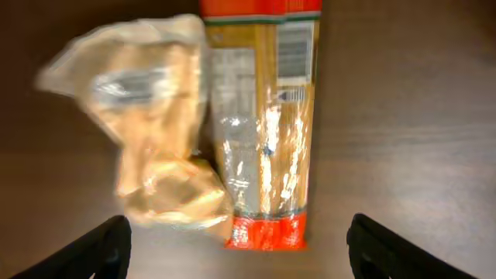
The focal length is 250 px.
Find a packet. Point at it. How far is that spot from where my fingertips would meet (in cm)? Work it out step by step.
Where the fingertips would meet: at (245, 229), depth ≈ 9.5 cm
Packet: at (262, 31), depth ≈ 19.6 cm
Ahead = object depth − fingertip depth = 19.6 − 9.5 = 10.1 cm
Right of the fingertips ≈ 1.2 cm
Down from the fingertips ≈ -11.9 cm
Distance = √(ahead² + right² + down²) = √(10.1² + 1.2² + (-11.9)²) = 15.7 cm
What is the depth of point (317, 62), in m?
0.221
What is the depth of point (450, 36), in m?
0.200
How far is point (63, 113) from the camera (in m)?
0.278
